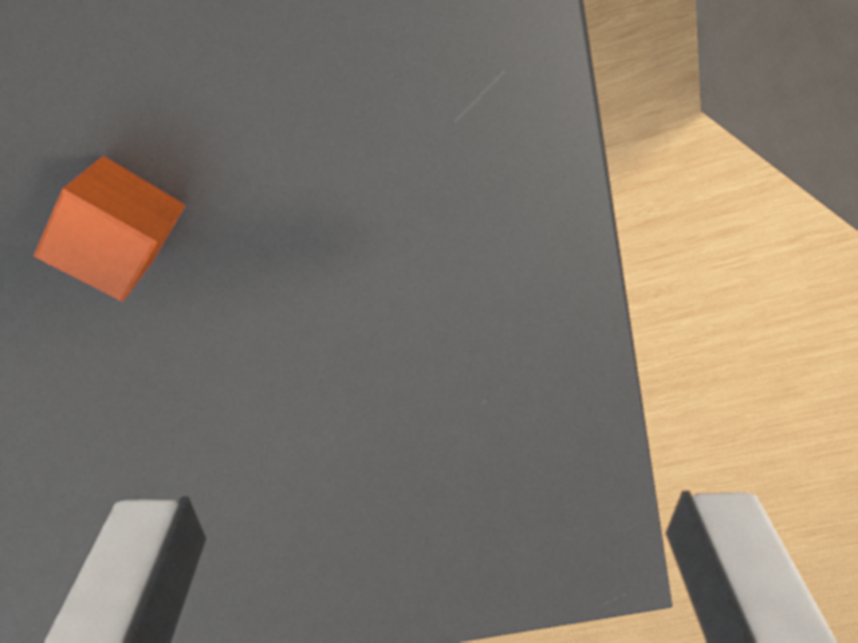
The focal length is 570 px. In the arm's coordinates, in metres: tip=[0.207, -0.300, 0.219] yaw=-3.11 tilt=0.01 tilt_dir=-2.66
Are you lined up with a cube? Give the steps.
Cube: at (107, 228)
Spot straight below the gripper: (428, 220)
Gap right in the image ≈ -0.108 m
Gap up in the image ≈ 0.014 m
Image right, in the arm's axes = (cos(yaw), sin(yaw)) = (cos(-3.11), sin(-3.11)) = (-1.000, -0.032)
Image up, in the arm's axes = (-sin(yaw), cos(yaw)) = (0.032, -1.000)
Move = gap right × image right + gap up × image up = -0.108 × (-1.000, -0.032) + 0.014 × (0.032, -1.000) = (0.108, -0.011) m
New position = tip + move = (0.207, -0.300) + (0.108, -0.011) = (0.315, -0.311) m
Length of the move = √(0.108² + (-0.011)²) = 0.109 m
Lined up (within 0.02 m)? 0.109 ≥ 0.02, so no
